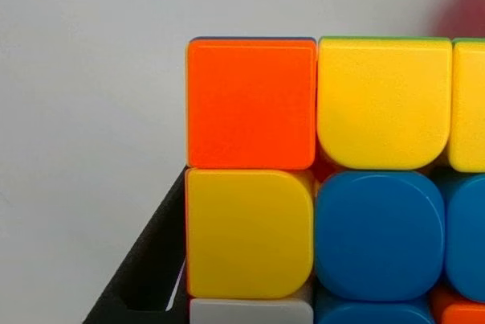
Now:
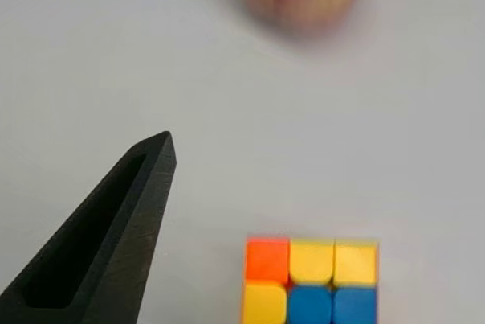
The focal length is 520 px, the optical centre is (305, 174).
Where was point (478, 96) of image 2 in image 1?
out of view
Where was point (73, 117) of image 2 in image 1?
hidden
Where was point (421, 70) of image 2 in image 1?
out of view
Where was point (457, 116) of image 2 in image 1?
out of view
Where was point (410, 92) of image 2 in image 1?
out of view
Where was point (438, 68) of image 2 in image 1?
out of view
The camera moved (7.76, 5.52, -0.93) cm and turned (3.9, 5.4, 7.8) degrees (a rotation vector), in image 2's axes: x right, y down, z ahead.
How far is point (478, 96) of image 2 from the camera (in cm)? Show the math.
Same point in image 1: out of view, so can't triangulate
Depth ≈ 35.4 cm
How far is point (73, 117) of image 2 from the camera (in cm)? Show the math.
Same point in image 1: hidden, so can't triangulate
Depth ≈ 33.1 cm
